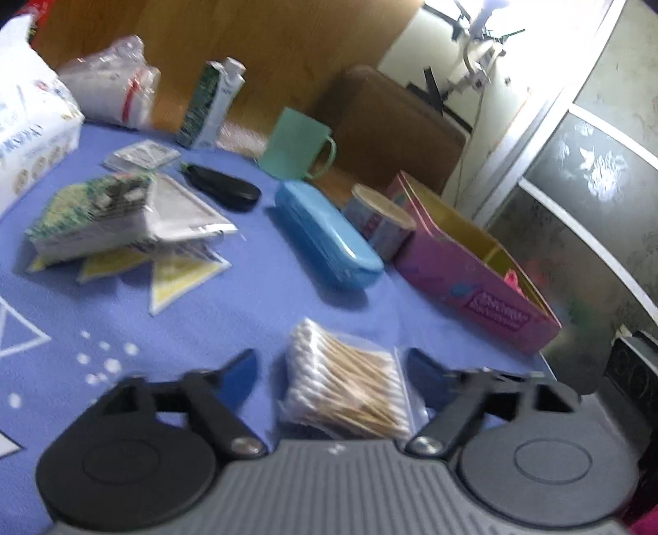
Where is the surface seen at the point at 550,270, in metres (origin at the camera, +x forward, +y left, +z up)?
(0.579, -0.498, 0.014)

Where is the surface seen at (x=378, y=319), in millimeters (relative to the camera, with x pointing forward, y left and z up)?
(250, -35, -35)

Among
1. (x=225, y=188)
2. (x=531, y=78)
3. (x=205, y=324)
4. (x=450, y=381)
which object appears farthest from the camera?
(x=531, y=78)

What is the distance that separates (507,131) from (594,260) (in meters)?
0.40

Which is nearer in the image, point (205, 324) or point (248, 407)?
point (248, 407)

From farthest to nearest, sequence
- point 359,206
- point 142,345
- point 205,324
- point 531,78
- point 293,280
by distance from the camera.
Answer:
point 531,78 → point 359,206 → point 293,280 → point 205,324 → point 142,345

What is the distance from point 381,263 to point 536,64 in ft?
2.55

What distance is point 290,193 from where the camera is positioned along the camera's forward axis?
11.24 inches

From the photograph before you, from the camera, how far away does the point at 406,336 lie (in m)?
0.25

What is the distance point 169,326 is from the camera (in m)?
0.14

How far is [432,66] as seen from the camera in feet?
1.55

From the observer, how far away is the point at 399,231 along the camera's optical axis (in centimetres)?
32.2

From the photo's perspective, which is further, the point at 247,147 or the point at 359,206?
the point at 247,147

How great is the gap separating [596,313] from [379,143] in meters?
0.58

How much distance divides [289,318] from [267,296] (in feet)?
0.07

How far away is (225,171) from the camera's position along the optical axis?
1.088ft

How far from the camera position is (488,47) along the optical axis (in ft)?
1.37

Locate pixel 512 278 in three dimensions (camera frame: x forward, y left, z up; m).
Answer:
(0.460, -0.301, -0.002)

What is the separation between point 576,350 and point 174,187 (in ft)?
2.48

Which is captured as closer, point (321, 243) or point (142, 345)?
point (142, 345)

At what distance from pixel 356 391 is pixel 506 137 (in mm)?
799

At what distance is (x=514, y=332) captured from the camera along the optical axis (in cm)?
37.2

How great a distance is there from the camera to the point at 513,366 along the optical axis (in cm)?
32.9
